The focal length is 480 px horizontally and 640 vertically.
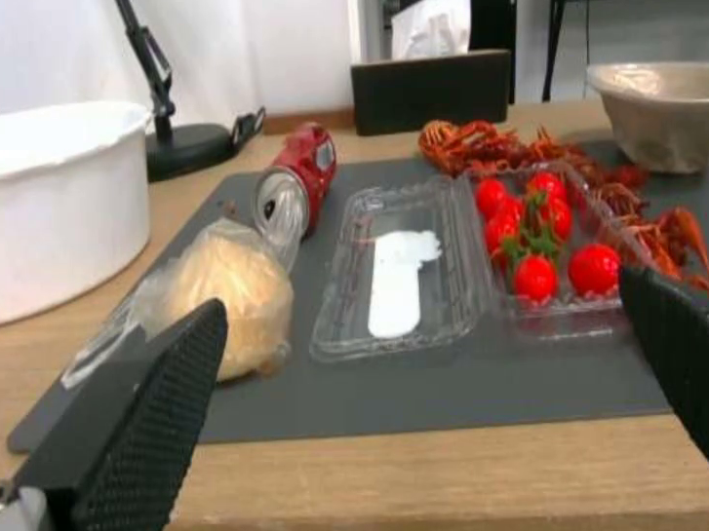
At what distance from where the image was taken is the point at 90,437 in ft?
0.26

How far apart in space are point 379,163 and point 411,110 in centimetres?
13.9

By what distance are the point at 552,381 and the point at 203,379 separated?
0.662ft

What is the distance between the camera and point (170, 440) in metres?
0.10

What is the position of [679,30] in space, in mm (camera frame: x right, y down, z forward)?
(1889, -1025, 2696)

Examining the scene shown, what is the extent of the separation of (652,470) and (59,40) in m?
0.96

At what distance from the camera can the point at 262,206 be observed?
0.43 meters

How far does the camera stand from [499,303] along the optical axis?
265 mm

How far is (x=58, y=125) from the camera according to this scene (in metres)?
0.52

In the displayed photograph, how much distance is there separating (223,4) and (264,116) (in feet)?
0.49

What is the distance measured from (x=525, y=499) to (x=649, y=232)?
187mm

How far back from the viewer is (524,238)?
335mm

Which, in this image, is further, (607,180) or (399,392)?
(607,180)

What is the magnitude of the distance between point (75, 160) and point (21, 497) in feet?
1.12

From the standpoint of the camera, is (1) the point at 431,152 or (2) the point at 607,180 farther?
(1) the point at 431,152

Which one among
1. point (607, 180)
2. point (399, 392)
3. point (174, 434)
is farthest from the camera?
point (607, 180)

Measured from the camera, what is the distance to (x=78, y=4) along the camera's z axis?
0.81 metres

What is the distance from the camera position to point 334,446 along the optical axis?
0.24m

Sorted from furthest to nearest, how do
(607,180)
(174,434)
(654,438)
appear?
1. (607,180)
2. (654,438)
3. (174,434)

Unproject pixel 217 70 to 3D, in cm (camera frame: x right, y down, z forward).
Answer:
(-22.9, -24.6, 82.4)

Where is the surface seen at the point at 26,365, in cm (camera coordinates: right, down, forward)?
(-21.7, 5.0, 33.1)

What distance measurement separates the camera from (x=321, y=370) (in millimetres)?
287

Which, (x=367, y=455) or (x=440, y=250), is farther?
(x=440, y=250)
